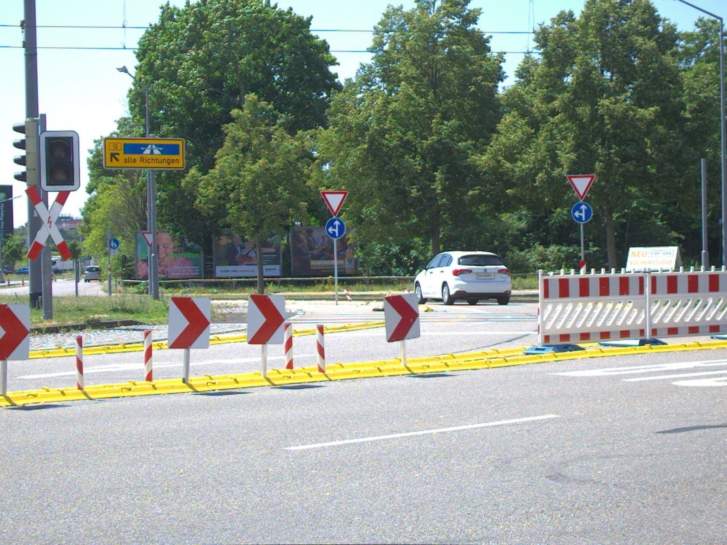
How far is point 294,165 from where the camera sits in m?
67.4

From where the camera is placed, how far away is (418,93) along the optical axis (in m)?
60.5

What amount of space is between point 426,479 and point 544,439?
218 cm

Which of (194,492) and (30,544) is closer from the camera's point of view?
(30,544)

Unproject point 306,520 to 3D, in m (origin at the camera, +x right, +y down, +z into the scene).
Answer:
(-0.30, 1.32, 8.32)

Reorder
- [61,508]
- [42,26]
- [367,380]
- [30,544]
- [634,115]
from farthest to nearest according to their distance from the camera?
[634,115]
[42,26]
[367,380]
[61,508]
[30,544]

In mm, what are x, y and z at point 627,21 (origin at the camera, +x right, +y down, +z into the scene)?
(9388, -8861, 55458)

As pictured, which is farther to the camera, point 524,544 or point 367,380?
point 367,380

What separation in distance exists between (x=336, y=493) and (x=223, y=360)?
31.7 ft

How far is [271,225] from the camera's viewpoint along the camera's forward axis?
69.0 meters

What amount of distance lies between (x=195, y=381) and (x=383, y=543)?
791 cm

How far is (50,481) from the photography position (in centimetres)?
951

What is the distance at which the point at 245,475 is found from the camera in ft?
32.5

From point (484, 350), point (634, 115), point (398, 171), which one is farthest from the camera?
point (398, 171)

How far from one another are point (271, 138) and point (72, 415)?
187ft

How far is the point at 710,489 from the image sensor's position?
9.31 meters

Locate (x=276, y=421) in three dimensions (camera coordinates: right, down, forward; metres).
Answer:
(-0.72, 1.23, 12.97)

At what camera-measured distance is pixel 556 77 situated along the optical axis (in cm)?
5860

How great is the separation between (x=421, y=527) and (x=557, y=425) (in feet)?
14.9

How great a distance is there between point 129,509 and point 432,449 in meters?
2.98

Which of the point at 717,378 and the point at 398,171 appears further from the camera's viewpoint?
the point at 398,171

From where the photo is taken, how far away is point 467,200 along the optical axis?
59.7 m

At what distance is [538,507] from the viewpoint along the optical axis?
875 cm
